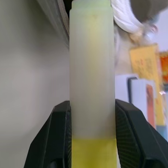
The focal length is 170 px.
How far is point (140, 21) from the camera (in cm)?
35.1
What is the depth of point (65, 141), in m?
0.064
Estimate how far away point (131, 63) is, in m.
0.434
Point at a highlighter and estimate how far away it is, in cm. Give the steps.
Position in the image: (92, 64)
Edges: (69, 95), (114, 95)
Apparent size = 114 - 69 = 45 px
Actual size ≈ 2.4 cm
Distance = focal length * actual size / apparent size = 170 * 2.4 / 45 = 9.1 cm
